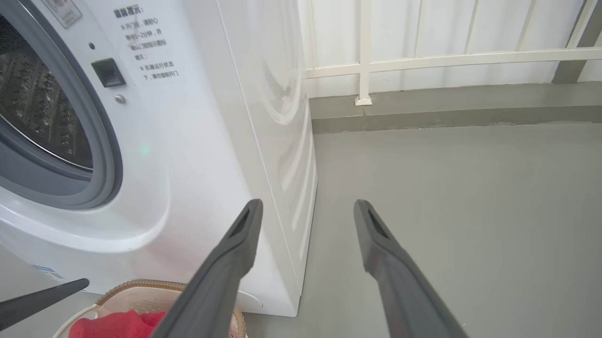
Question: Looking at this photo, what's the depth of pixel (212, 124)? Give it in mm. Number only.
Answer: 191

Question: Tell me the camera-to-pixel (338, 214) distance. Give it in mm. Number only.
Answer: 683

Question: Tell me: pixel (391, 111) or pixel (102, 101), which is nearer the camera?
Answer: pixel (102, 101)

